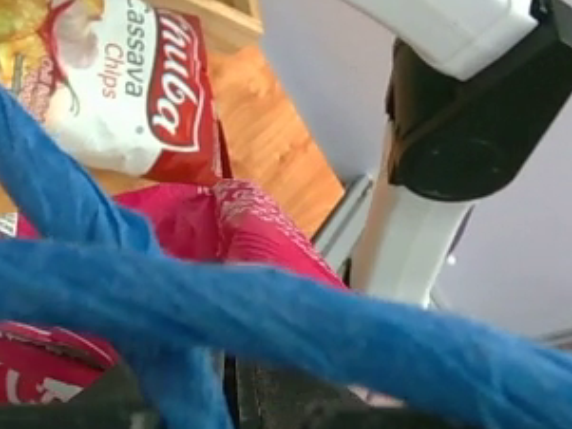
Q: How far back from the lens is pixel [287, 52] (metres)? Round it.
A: 0.90
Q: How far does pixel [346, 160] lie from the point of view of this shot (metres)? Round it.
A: 0.96
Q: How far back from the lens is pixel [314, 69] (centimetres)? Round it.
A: 90
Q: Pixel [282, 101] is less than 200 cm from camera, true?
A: yes
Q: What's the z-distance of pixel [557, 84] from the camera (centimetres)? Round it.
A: 35
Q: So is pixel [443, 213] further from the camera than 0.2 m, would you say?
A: yes
